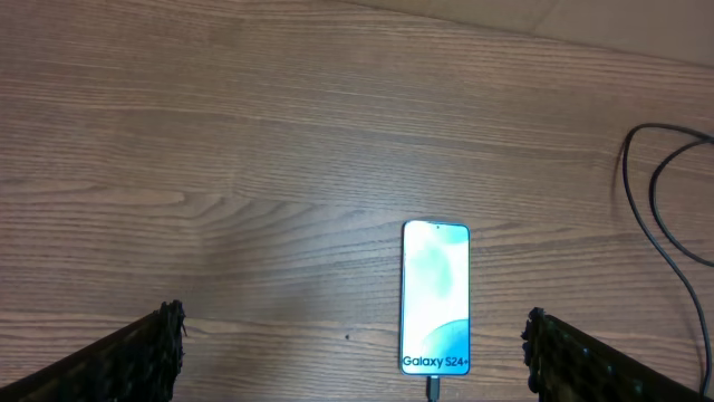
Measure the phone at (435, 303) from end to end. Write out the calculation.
Actual size: about 15.6 cm
Endpoints: (435, 222), (435, 374)
Apparent size = 374 - 222 = 152 px
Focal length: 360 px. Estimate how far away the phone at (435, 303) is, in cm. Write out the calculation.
Depth = focal length * actual size / apparent size = 360 * 15.6 / 152 = 36.9 cm
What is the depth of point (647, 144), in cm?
47.7
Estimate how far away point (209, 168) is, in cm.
37.6
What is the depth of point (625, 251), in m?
0.440
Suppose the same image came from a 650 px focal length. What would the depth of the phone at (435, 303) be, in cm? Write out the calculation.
Depth = focal length * actual size / apparent size = 650 * 15.6 / 152 = 66.7 cm
